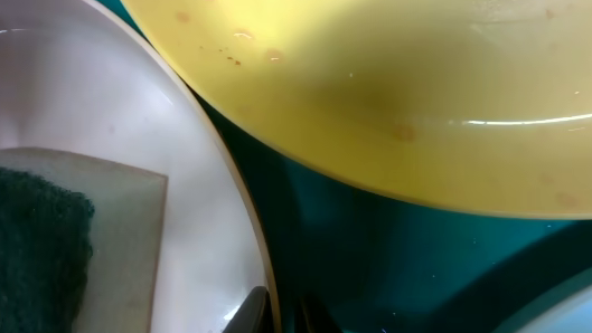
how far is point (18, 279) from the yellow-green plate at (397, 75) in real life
103 mm
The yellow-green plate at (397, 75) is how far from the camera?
87 mm
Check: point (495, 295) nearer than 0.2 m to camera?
yes
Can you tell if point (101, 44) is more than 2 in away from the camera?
yes
